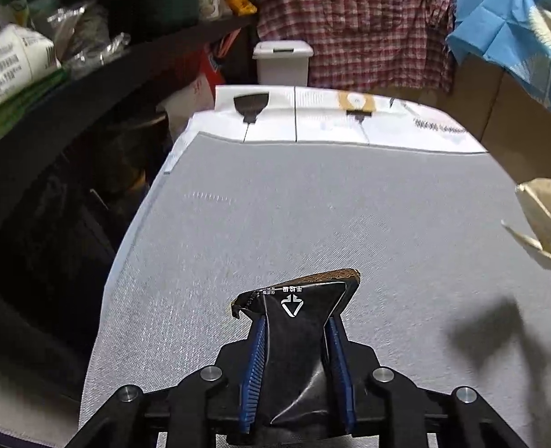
Now determine: the crumpled black foil wrapper at <299, 319> or the grey table mat at <344, 210>, which is farther from the camera? grey table mat
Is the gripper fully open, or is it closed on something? The gripper appears to be closed on an object between its fingers.
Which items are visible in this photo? The photo shows a crumpled black wrapper, a grey mat, a white lidded container, a plaid cloth and part of a gripper.
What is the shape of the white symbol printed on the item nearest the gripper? The printed symbol is triangular.
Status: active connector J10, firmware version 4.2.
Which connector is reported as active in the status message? The active connector is J10.
How far away from the viewer does the spot at pixel <139, 82> sit (cm)? 23.6
